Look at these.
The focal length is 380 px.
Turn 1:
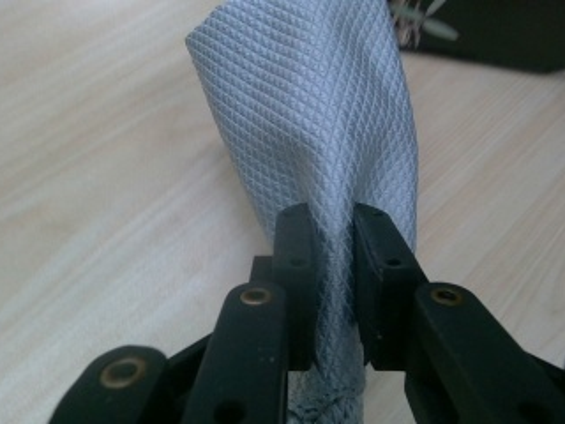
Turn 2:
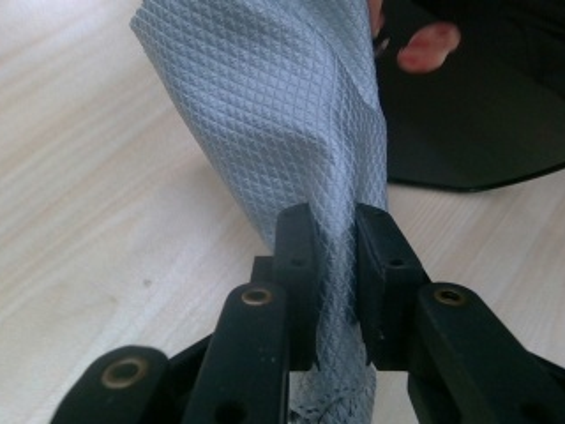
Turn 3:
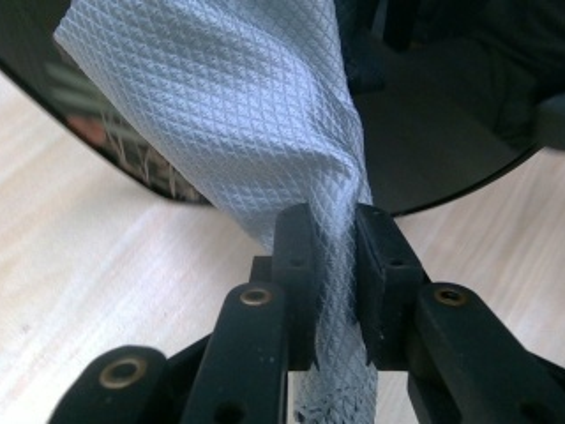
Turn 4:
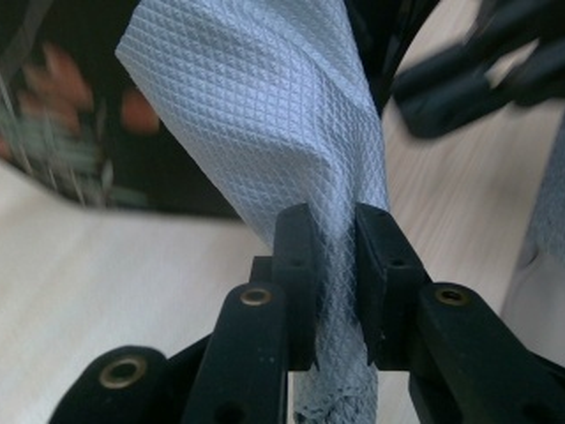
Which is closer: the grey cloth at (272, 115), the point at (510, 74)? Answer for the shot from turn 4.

grey cloth at (272, 115)

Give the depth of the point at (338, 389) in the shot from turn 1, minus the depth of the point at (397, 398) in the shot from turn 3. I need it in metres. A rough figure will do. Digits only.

-0.09

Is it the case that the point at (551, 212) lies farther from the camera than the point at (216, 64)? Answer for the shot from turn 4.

yep

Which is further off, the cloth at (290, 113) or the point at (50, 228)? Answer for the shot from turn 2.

point at (50, 228)

